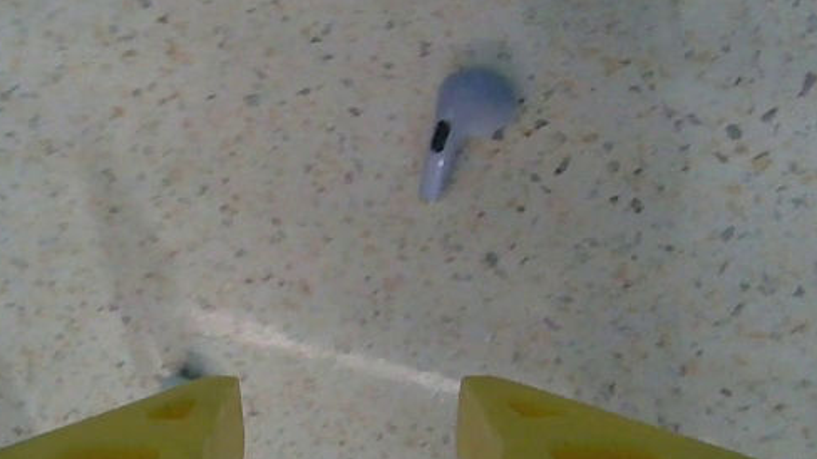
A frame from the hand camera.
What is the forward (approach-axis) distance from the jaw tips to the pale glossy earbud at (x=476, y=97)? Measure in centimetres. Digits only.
6.9

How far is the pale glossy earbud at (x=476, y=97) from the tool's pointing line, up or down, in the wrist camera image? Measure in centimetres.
up: 2.1

